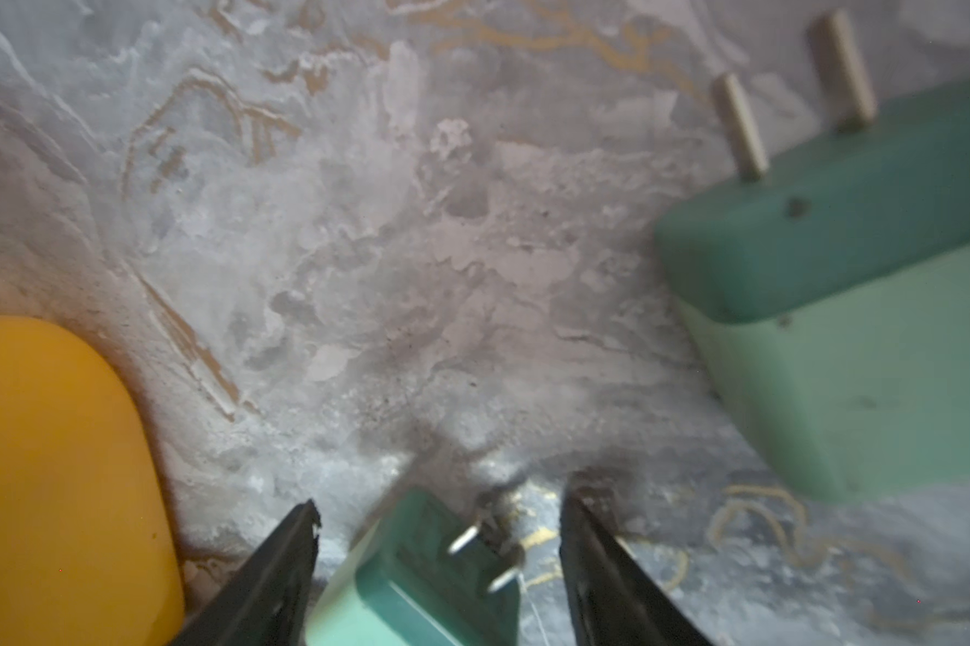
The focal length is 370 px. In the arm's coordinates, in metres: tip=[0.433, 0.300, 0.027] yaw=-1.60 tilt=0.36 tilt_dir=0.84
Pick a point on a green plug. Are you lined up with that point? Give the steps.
Green plug: at (415, 582)
Spot straight below the gripper: (445, 526)
Error right in the image ≈ -0.003 m
Error up in the image ≈ -0.001 m
Image right, in the arm's axes = (cos(yaw), sin(yaw)) = (cos(-1.60), sin(-1.60)) = (-0.029, -1.000)
Image up, in the arm's axes = (-sin(yaw), cos(yaw)) = (1.000, -0.029)
Move = error right × image right + error up × image up = -0.003 × (-0.029, -1.000) + (-0.001) × (1.000, -0.029) = (-0.001, 0.003) m
New position = tip + move = (0.433, 0.300) + (-0.001, 0.003) = (0.432, 0.303) m
Distance to move = √((-0.001)² + 0.003²) = 0.003 m
Lined up (within 0.02 m)? 0.003 < 0.02, so yes
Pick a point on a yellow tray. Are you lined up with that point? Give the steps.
Yellow tray: at (33, 475)
Spot straight below the gripper: (445, 526)
Error right in the image ≈ -0.102 m
Error up in the image ≈ 0.012 m
Image right, in the arm's axes = (cos(yaw), sin(yaw)) = (cos(-1.60), sin(-1.60)) = (-0.029, -1.000)
Image up, in the arm's axes = (-sin(yaw), cos(yaw)) = (1.000, -0.029)
Move = error right × image right + error up × image up = -0.102 × (-0.029, -1.000) + 0.012 × (1.000, -0.029) = (0.015, 0.102) m
New position = tip + move = (0.433, 0.300) + (0.015, 0.102) = (0.448, 0.402) m
Distance to move = √(0.015² + 0.102²) = 0.103 m
Lined up (within 0.02 m)? 0.103 ≥ 0.02, so no
